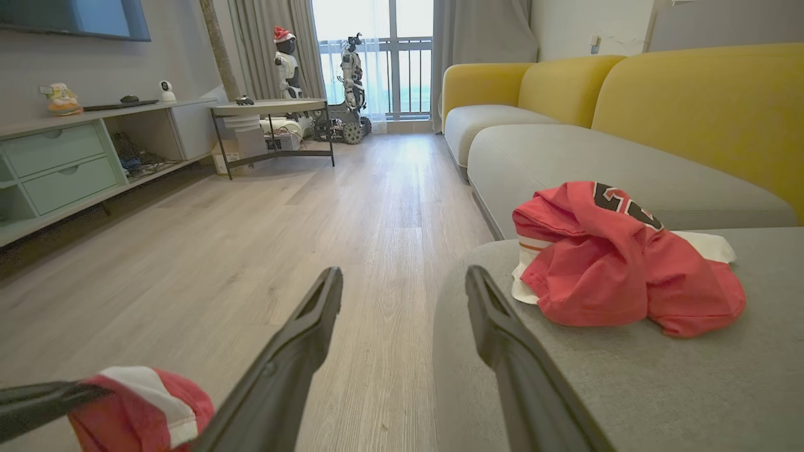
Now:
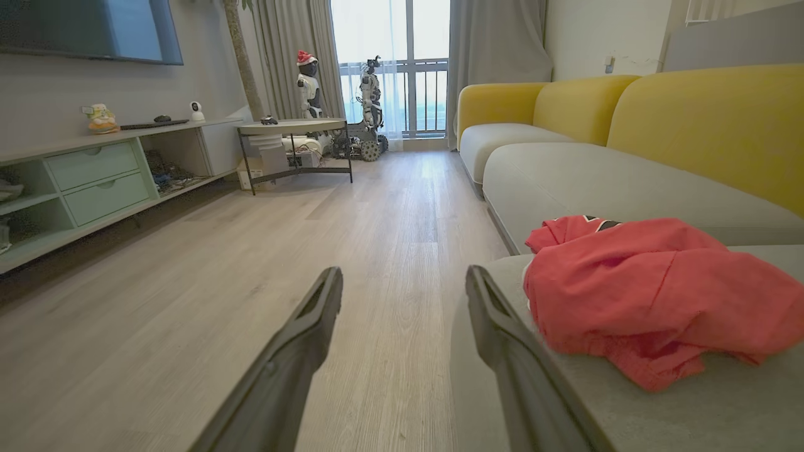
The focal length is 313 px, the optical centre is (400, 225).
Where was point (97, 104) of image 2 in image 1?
[56, 83]
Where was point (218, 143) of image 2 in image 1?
[191, 125]
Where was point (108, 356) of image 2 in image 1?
[75, 353]
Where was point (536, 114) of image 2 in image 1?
[521, 95]
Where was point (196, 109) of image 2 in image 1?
[166, 89]
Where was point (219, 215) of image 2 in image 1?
[194, 201]
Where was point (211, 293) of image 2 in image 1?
[186, 283]
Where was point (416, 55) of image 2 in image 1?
[399, 33]
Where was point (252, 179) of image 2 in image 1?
[228, 163]
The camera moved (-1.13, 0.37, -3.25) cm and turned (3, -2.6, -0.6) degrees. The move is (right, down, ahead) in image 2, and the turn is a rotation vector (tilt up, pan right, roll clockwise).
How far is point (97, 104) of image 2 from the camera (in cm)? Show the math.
Match in image 1: (56, 83)
Lens distortion: too large to triangulate
Estimated depth ≈ 164.9 cm
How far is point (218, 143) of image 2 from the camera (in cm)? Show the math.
Match in image 1: (191, 125)
Lens distortion: small
Corrected for the turn = (191, 125) rotated by (-3, 2.6, 0.6) degrees = (215, 143)
Shift in x = 215 − 218 = -3 px, too small to triangulate
Estimated depth ≈ 208.4 cm
